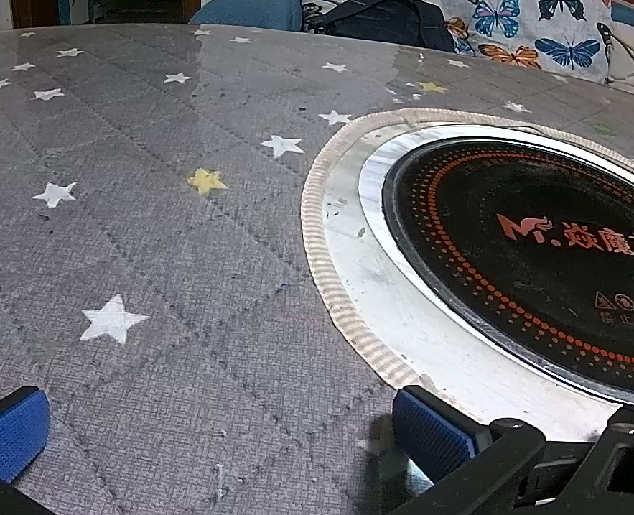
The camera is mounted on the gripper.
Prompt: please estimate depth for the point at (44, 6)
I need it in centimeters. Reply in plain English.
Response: From the lens, the point at (44, 6) is about 203.6 centimeters away.

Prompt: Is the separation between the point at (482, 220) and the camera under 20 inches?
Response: yes

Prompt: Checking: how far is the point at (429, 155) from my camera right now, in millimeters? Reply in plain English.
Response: The camera is separated from the point at (429, 155) by 312 millimeters.

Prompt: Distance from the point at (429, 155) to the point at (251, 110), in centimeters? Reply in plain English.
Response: The point at (251, 110) and the point at (429, 155) sit about 11.6 centimeters from each other.

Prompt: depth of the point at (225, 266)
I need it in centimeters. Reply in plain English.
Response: The point at (225, 266) is at a depth of 20.7 centimeters.

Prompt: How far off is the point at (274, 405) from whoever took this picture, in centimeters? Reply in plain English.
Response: The point at (274, 405) sits 15.8 centimeters from the camera.

